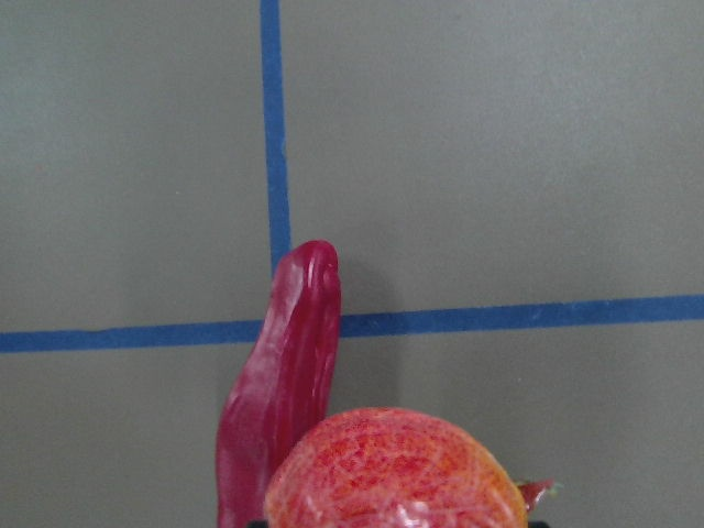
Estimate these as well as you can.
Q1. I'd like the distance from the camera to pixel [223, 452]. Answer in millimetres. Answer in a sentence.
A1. Along the camera's viewing axis, pixel [223, 452] is 199 mm out.

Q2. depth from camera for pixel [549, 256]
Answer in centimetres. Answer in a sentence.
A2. In this image, the depth of pixel [549, 256] is roughly 21.4 cm.

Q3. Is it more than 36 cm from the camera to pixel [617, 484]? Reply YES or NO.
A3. NO

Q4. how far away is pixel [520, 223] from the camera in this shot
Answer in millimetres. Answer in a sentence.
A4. In this image, the depth of pixel [520, 223] is roughly 218 mm.

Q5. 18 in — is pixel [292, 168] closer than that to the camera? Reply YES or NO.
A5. YES

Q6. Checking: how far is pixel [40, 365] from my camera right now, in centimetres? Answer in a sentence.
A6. From where the picture was taken, pixel [40, 365] is about 24.7 cm away.

